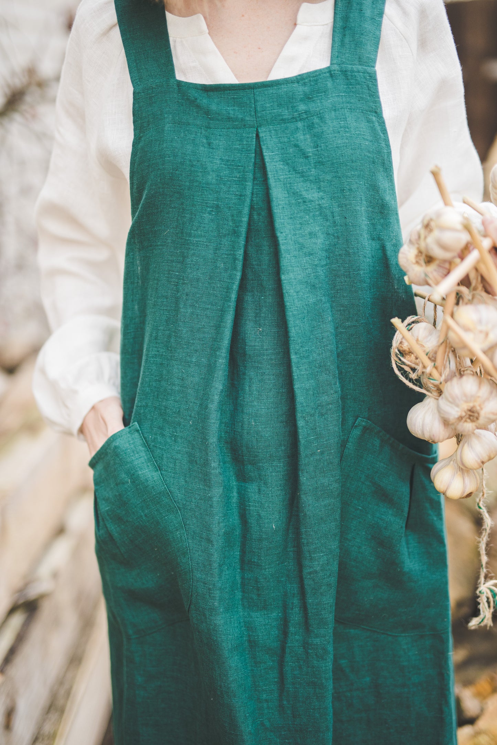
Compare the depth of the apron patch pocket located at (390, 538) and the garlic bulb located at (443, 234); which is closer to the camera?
the garlic bulb
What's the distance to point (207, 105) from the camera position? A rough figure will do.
about 32 inches
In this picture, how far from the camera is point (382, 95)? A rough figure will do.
about 33 inches
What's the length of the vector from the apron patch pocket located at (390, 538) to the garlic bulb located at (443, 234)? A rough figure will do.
about 16 inches
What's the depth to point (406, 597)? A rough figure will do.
about 35 inches
